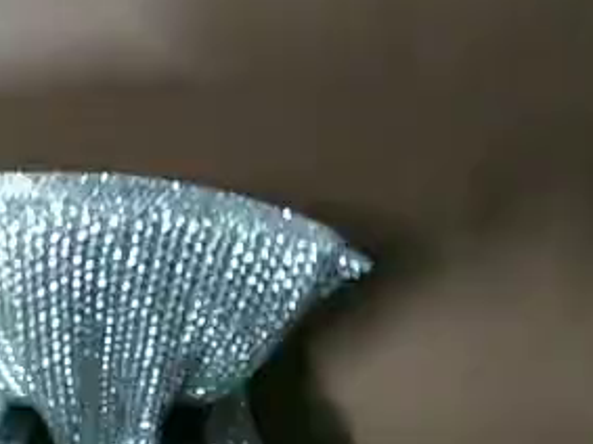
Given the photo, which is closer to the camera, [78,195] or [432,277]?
[78,195]

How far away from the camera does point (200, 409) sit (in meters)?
0.148

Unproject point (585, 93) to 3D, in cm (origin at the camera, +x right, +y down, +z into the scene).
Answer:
(4.8, -2.2, 14.7)

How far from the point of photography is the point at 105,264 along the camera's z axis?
124 mm

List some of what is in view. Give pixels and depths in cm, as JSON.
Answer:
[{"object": "silver sponge cloth", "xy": [89, 306], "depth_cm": 12.7}]

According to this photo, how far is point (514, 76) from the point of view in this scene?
0.474 feet

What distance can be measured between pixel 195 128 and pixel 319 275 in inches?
1.32

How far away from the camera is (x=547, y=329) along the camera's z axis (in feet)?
0.574

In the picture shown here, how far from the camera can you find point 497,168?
15.4 centimetres

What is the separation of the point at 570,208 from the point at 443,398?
0.050 metres

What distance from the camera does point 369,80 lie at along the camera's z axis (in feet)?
0.467

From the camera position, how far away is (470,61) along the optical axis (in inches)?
5.60

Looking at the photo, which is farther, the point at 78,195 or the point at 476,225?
the point at 476,225

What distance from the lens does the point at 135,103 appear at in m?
0.140

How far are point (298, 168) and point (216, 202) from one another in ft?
0.083

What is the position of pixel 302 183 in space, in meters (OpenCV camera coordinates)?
(0.001, -0.007, 0.152)

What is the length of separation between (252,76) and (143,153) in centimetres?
2.5

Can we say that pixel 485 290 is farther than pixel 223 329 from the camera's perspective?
Yes
